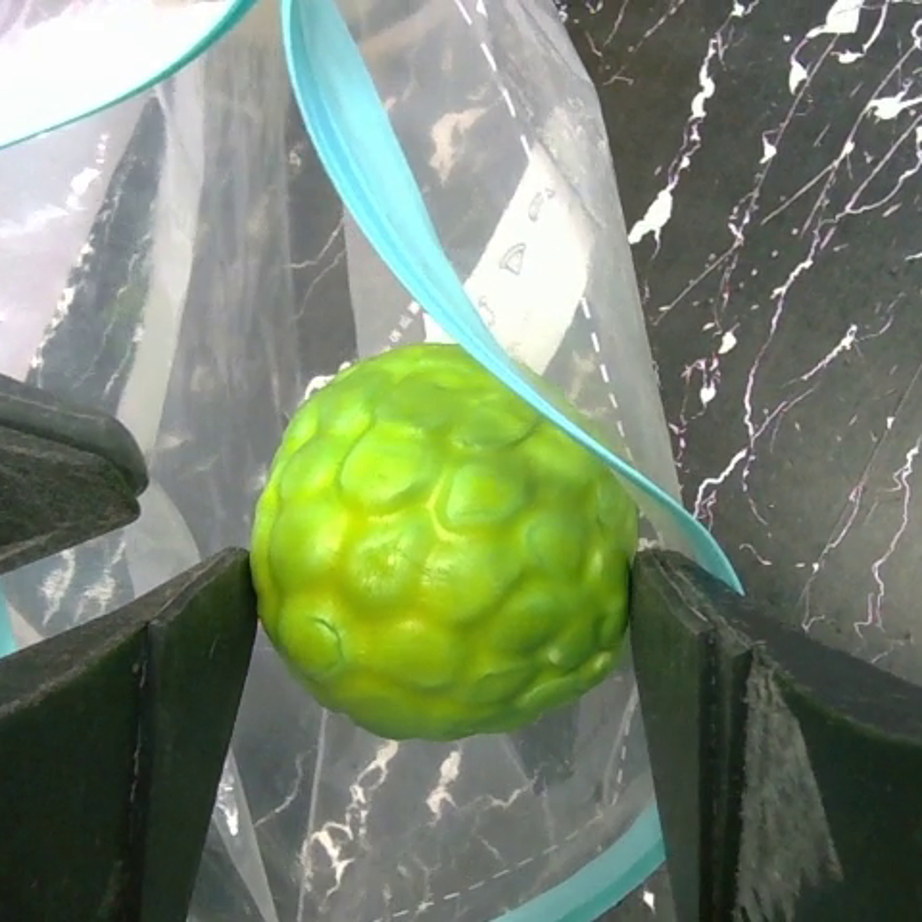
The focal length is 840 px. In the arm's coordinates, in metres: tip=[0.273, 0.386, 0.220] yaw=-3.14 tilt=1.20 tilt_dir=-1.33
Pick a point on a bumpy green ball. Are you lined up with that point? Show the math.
Bumpy green ball: at (442, 544)
Going straight down, the gripper lands at: (442, 565)
Gap right in the image ≈ 0.015 m
Gap up in the image ≈ -0.001 m
Image right, in the arm's axes = (cos(yaw), sin(yaw)) = (cos(-3.14), sin(-3.14)) = (-1.000, -0.002)
Image up, in the arm's axes = (-sin(yaw), cos(yaw)) = (0.002, -1.000)
Move = gap right × image right + gap up × image up = 0.015 × (-1.000, -0.002) + (-0.001) × (0.002, -1.000) = (-0.015, 0.001) m
New position = tip + move = (0.273, 0.386) + (-0.015, 0.001) = (0.258, 0.387) m
Length of the move = √((-0.015)² + 0.001²) = 0.015 m
Lined up (within 0.02 m)? 0.015 < 0.02, so yes
